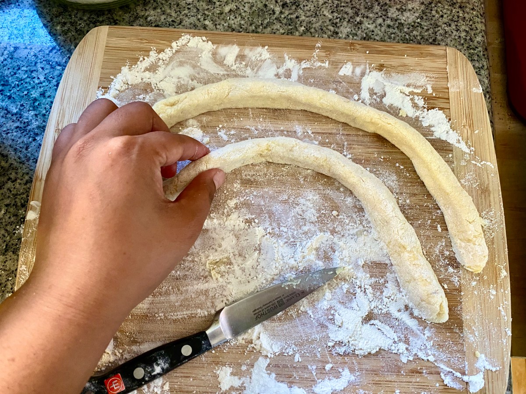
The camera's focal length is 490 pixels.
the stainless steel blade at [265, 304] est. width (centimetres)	1.9
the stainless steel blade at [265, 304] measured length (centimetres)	10.2
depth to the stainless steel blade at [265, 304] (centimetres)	34.2
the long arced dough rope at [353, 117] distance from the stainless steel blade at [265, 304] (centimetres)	15.3
